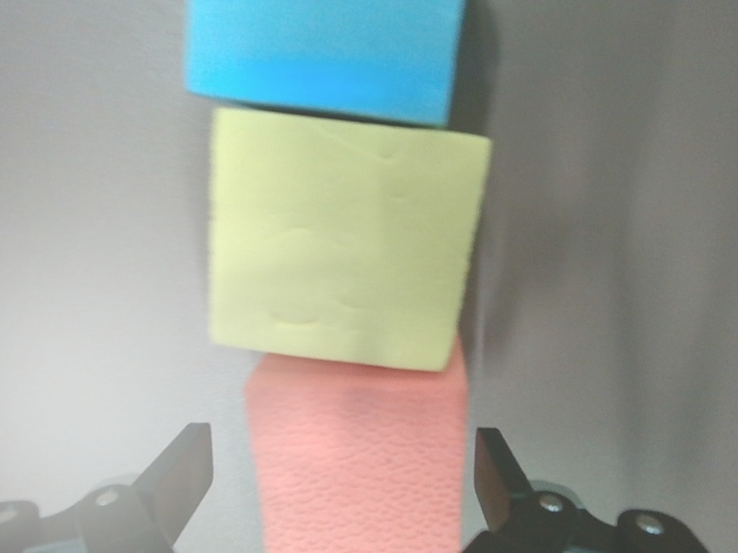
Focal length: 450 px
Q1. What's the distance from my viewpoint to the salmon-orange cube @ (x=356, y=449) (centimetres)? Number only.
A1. 11.6

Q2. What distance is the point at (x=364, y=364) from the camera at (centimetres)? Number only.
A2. 11.7

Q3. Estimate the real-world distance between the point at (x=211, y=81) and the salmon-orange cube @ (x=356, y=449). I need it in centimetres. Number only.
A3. 9.5

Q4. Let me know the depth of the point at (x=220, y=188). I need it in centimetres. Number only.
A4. 10.4

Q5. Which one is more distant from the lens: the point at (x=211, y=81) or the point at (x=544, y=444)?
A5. point at (x=544, y=444)

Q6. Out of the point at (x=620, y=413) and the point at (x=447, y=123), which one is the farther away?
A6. point at (x=620, y=413)

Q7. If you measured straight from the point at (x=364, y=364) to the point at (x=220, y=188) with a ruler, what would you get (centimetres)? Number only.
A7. 5.6

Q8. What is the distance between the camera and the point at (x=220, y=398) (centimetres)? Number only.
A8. 18.4

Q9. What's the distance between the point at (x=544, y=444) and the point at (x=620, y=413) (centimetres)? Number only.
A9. 3.5

